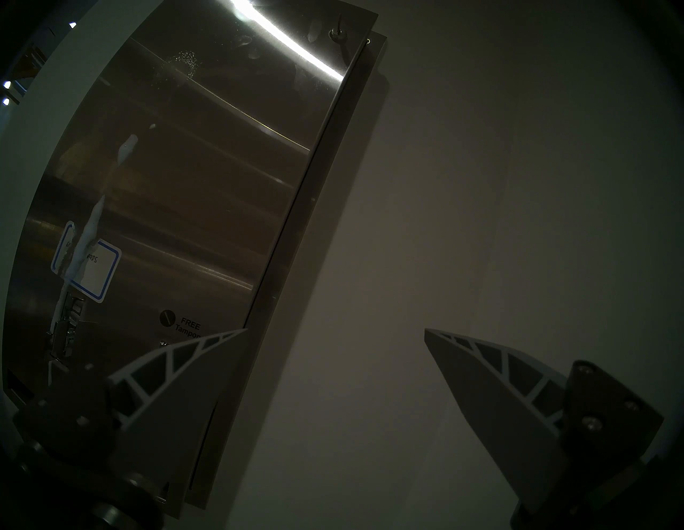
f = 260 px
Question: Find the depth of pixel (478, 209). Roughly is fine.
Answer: Its depth is about 34 centimeters.

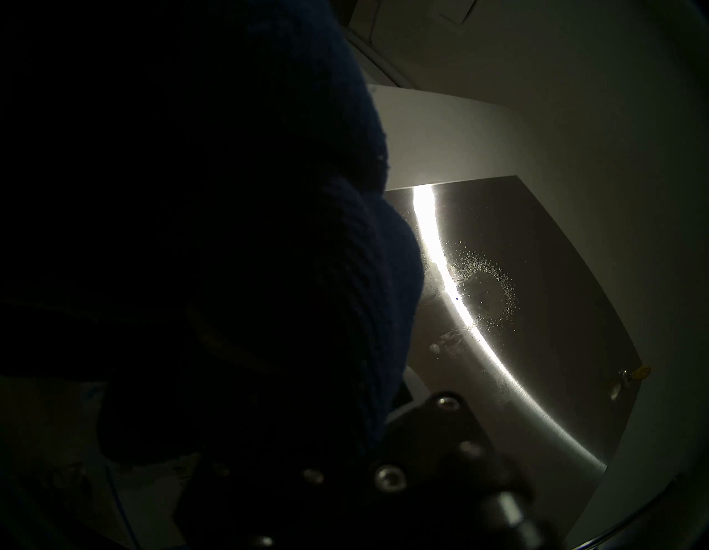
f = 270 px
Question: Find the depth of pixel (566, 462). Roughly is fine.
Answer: Its depth is about 15 centimeters.

